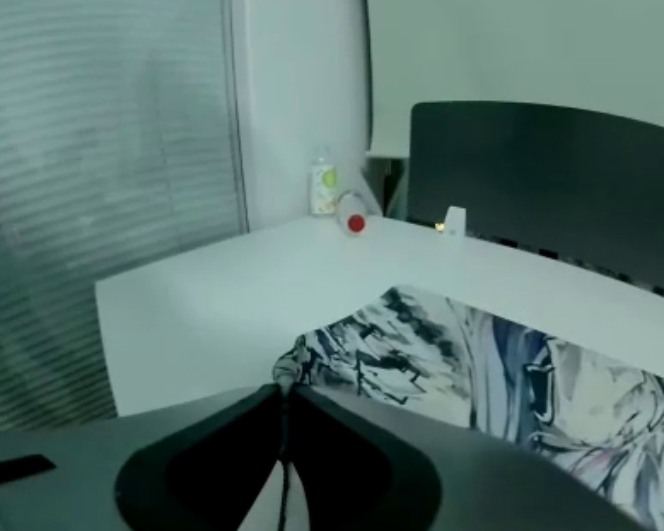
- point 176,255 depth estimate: 41.8 centimeters.
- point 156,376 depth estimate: 18.0 centimeters.
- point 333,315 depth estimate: 27.7 centimeters.
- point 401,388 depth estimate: 19.1 centimeters.
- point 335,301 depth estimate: 30.0 centimeters.
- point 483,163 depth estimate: 41.9 centimeters.
